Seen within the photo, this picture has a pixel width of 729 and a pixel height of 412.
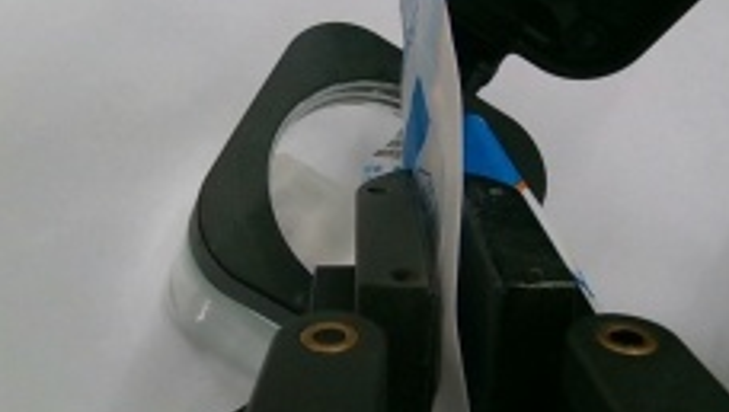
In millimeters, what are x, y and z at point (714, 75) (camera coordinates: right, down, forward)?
(172, -64, 342)

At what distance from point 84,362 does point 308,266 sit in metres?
0.090

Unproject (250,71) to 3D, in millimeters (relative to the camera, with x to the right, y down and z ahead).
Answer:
(-41, -49, 253)

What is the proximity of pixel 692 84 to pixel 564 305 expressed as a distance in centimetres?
29.6

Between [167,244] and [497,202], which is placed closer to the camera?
[497,202]

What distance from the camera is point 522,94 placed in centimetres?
29.4

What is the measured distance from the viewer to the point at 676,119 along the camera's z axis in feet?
1.052

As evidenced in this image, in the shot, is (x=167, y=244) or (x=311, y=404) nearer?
(x=311, y=404)

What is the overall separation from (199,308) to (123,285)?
0.024 m

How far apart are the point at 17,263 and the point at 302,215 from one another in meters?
0.101

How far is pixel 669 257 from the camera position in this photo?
29.0cm

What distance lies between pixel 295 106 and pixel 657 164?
0.678 feet

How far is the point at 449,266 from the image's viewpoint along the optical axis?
0.092 m

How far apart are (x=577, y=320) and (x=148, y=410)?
15.7 centimetres

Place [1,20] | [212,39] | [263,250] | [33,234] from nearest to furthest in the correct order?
[263,250] → [33,234] → [1,20] → [212,39]

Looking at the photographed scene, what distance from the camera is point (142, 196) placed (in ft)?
0.730

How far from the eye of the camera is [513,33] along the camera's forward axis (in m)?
0.172

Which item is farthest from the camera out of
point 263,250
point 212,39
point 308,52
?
point 212,39

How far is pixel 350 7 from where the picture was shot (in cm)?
27.8

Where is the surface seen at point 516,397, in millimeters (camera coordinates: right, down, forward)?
(18, 23, 82)

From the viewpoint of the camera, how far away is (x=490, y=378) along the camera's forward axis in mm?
81

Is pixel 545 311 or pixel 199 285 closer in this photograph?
pixel 545 311

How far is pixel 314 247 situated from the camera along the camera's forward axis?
15.4cm
